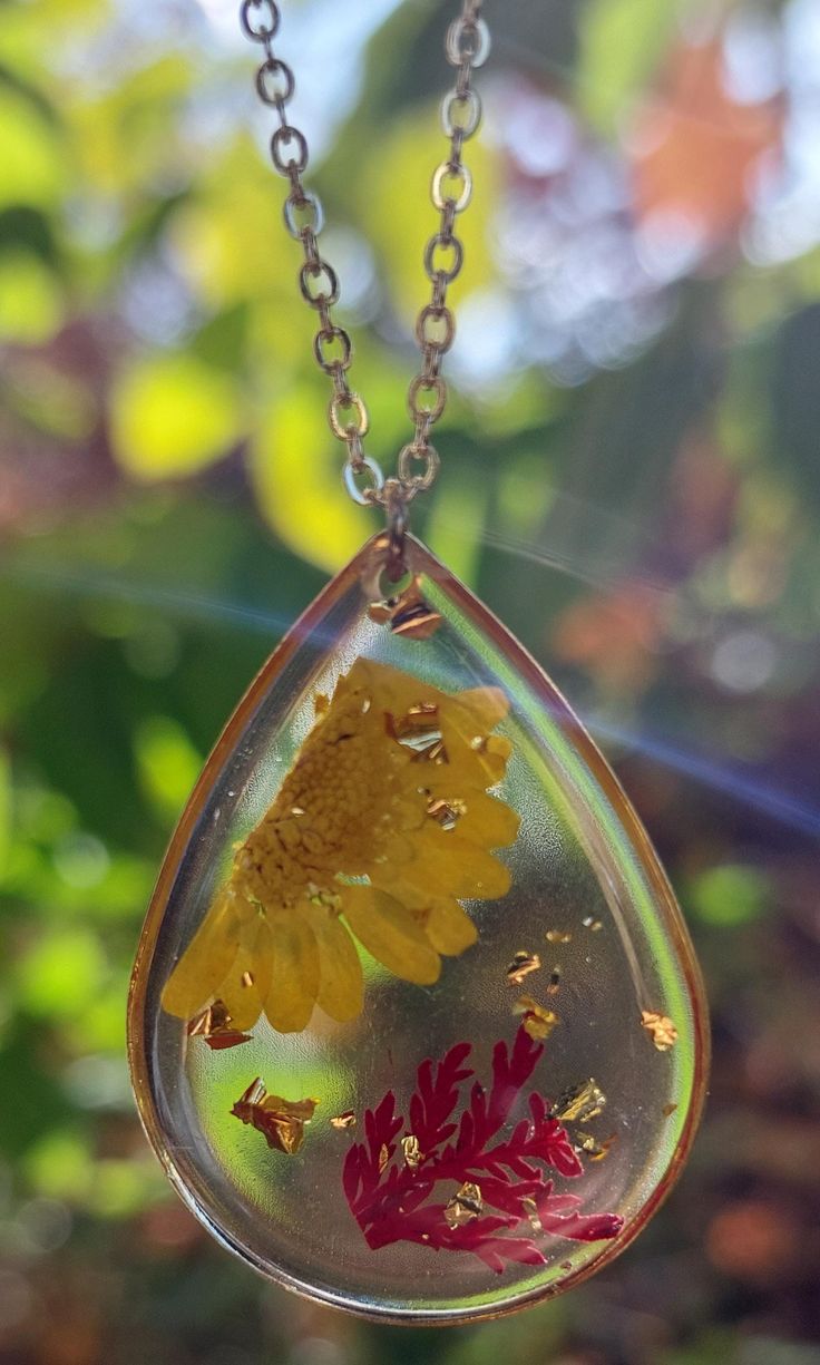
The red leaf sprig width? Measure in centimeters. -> approximately 1.4 cm
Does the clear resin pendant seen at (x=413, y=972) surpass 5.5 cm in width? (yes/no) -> no
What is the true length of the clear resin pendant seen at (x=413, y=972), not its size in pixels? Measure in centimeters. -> approximately 4.0 cm
